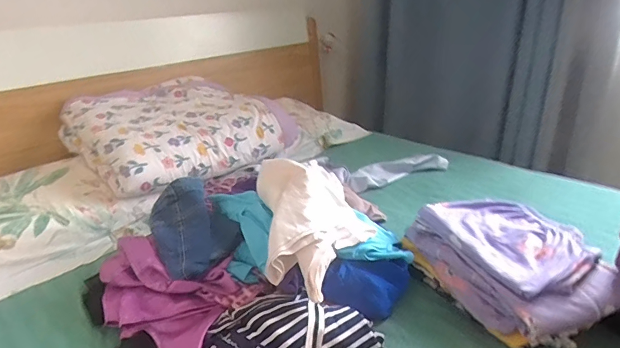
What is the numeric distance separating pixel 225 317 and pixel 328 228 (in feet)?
0.71

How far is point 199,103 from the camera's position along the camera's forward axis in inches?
51.30

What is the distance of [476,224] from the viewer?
2.670 ft

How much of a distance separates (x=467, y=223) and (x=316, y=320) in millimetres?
358

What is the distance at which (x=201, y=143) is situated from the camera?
1.14 metres

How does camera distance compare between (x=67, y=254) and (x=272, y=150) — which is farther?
(x=272, y=150)

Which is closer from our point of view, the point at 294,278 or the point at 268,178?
the point at 294,278

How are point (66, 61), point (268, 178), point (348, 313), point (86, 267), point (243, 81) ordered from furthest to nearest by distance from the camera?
1. point (243, 81)
2. point (66, 61)
3. point (86, 267)
4. point (268, 178)
5. point (348, 313)

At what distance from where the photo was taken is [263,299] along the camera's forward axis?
0.71 meters

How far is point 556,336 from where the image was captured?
2.140ft

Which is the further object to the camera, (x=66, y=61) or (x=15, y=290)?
(x=66, y=61)

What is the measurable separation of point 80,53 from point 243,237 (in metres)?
1.06

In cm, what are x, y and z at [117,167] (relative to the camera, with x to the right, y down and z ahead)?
(-45.3, -1.6, 100.1)

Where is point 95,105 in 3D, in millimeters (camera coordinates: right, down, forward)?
(-603, -192, 1193)

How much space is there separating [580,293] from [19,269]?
104.2 centimetres

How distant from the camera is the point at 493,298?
67.8cm

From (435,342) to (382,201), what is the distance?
51.9 centimetres

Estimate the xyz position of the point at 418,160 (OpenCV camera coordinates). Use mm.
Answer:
(337, -42, 1318)

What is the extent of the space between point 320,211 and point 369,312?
0.656 ft

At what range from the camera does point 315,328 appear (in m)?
0.65

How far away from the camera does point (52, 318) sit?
77.8cm

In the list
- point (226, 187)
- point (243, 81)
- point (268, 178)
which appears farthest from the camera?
point (243, 81)

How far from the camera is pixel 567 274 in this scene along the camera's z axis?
671mm
